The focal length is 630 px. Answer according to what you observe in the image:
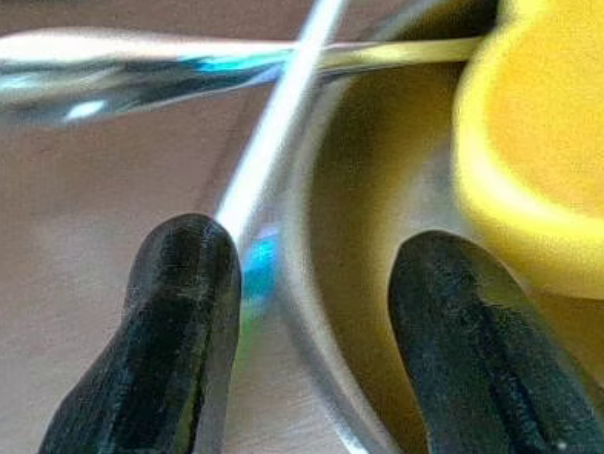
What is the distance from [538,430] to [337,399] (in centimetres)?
5.8

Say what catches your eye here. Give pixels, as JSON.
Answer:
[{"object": "spoon", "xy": [77, 74]}]

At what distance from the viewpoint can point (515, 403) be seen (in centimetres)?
6.3

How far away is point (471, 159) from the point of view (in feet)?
0.316

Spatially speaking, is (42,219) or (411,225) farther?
(42,219)

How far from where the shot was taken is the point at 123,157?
19.2 centimetres

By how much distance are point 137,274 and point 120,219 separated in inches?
3.71

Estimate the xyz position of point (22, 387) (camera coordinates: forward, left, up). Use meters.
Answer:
(0.151, 0.070, -0.040)

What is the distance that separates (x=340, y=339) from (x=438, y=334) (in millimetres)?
36

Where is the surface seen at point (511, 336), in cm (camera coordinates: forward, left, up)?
(7.1, -2.4, -1.2)

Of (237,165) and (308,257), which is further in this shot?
(237,165)

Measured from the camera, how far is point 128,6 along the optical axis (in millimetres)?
238

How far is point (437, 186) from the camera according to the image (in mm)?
148

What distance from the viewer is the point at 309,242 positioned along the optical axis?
12.5cm

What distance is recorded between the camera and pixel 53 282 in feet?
0.553

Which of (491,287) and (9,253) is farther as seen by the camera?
(9,253)

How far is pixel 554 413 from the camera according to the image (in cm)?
6.2

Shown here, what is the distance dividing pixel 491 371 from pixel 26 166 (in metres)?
0.172
